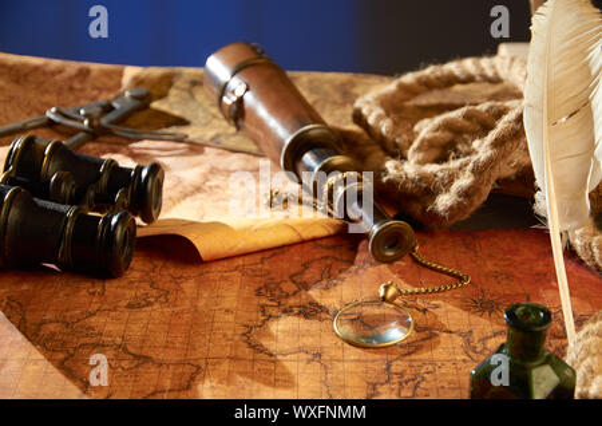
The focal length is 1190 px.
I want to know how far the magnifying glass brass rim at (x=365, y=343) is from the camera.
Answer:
I'd say 649 mm.
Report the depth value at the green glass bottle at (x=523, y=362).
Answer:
Around 564 mm.
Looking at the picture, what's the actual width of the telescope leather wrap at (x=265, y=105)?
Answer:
I'd put it at 49 mm.
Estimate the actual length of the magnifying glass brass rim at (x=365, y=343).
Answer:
Approximately 43 mm.
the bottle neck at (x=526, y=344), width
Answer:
It's about 17 mm across.
